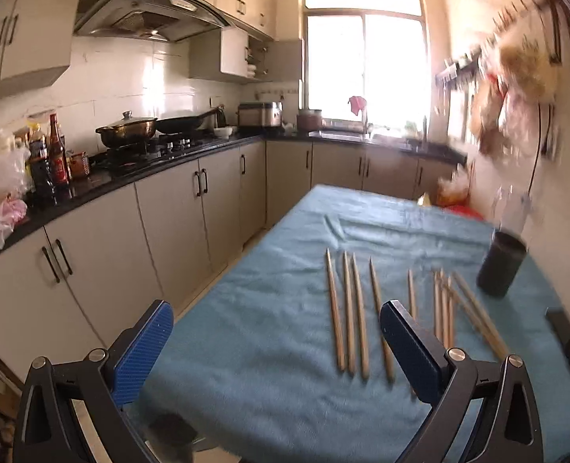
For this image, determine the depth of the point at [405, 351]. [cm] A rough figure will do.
roughly 8 centimetres
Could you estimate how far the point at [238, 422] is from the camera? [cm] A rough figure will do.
roughly 17 centimetres
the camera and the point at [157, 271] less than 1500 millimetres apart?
yes
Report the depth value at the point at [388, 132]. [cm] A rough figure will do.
roughly 158 centimetres
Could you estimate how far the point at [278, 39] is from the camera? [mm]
roughly 1763 millimetres
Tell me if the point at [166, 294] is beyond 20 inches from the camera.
yes
